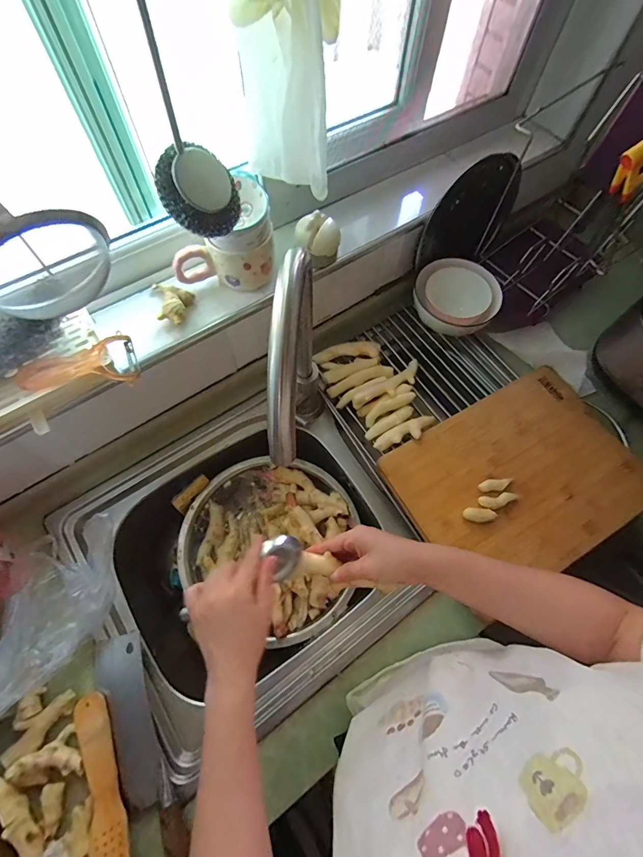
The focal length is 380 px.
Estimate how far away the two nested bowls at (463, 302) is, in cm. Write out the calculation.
Edges: (413, 297), (503, 297)
Real size ≈ 15.9 cm
Size in pixels = 503 − 413 = 90 px
Depth = focal length × real size ÷ size in pixels = 380 × 15.9 ÷ 90 = 67.1 cm
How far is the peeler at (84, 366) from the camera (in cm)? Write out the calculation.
Edges: (15, 383), (134, 353)
Real size ≈ 14.5 cm
Size in pixels = √((134 − 15)² + (383 − 353)²) = 123 px
Depth = focal length × real size ÷ size in pixels = 380 × 14.5 ÷ 123 = 44.8 cm
